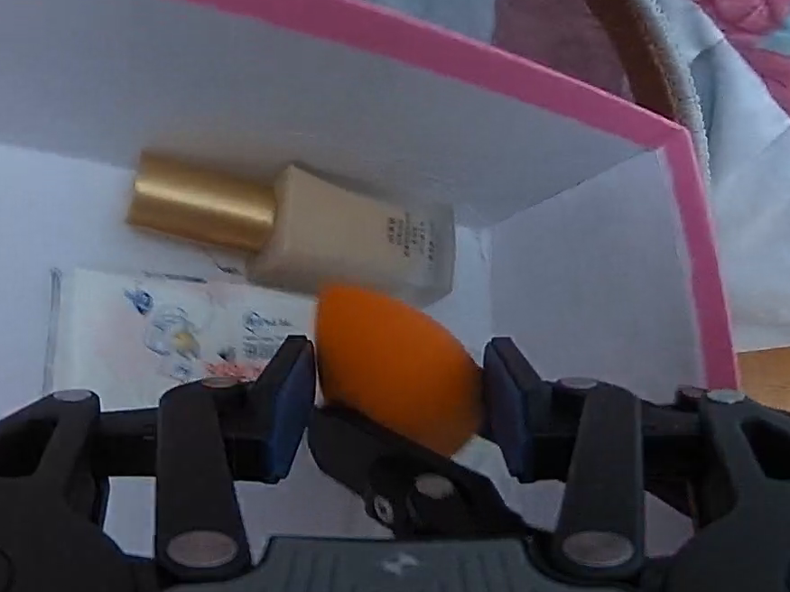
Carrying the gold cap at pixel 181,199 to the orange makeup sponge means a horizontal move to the right in the frame.
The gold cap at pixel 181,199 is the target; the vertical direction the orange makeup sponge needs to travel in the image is up.
